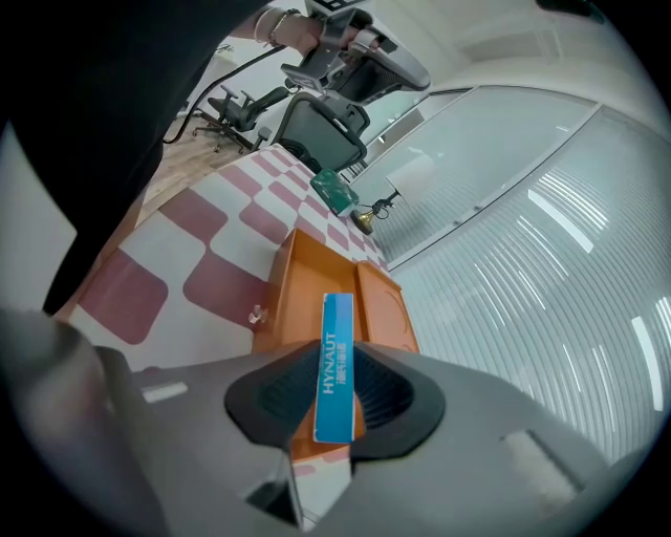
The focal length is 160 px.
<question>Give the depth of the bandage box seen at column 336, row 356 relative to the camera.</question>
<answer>100 mm</answer>
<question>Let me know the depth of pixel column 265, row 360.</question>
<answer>71 mm</answer>
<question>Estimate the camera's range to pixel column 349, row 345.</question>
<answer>102 mm</answer>
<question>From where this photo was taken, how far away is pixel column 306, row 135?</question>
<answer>803 mm</answer>
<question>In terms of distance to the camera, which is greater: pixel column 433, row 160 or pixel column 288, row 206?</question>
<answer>Pixel column 433, row 160</answer>
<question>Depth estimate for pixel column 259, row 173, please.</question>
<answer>321 mm</answer>
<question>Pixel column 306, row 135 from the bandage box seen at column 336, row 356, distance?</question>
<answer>1129 mm</answer>
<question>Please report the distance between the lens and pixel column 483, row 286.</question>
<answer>354 mm</answer>
